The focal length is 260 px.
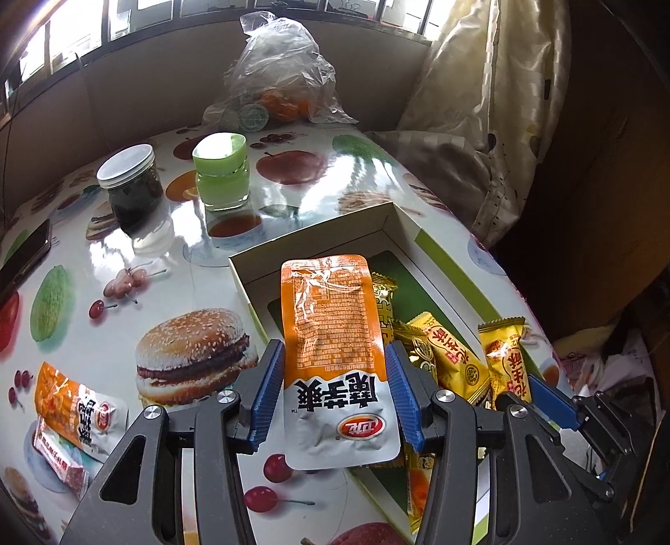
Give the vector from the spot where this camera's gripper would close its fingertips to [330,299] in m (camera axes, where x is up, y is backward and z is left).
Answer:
(0.025, -0.010, 0.001)

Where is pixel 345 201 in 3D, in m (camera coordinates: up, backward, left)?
(0.085, -0.264, -0.013)

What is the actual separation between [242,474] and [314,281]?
0.419 ft

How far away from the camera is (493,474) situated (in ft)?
0.171

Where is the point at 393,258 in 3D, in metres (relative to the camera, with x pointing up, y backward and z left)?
(0.021, -0.225, -0.054)

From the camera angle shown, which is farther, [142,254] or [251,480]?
[142,254]

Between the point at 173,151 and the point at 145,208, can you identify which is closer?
the point at 145,208

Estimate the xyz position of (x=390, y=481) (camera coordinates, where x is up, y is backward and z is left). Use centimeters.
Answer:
(-12.6, -12.4, -3.6)

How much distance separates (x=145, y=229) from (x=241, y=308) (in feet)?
0.476

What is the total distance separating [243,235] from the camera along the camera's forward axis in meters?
0.219

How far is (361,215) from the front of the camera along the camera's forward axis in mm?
207

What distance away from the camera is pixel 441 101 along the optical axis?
0.485 meters

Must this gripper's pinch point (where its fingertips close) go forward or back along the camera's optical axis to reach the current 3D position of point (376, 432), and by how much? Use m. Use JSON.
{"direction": "back", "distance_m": 0.025}

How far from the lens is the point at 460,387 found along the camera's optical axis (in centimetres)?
13.9

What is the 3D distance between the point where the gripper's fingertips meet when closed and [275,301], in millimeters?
71

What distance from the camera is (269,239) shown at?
220 mm

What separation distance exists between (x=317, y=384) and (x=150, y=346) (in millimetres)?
129

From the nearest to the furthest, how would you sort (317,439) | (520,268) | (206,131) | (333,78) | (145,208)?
1. (317,439)
2. (145,208)
3. (333,78)
4. (206,131)
5. (520,268)

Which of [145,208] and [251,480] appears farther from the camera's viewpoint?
[145,208]

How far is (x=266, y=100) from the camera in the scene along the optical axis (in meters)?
0.314

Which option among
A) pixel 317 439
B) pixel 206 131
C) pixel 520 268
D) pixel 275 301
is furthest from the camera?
pixel 520 268

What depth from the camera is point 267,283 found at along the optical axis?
0.188 metres

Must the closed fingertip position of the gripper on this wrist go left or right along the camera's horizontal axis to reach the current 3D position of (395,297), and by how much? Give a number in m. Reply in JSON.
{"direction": "right", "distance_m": 0.050}

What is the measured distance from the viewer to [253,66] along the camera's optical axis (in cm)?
25.7

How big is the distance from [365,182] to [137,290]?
0.266 m

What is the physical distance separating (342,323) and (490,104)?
0.558 metres

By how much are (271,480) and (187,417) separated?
90 mm
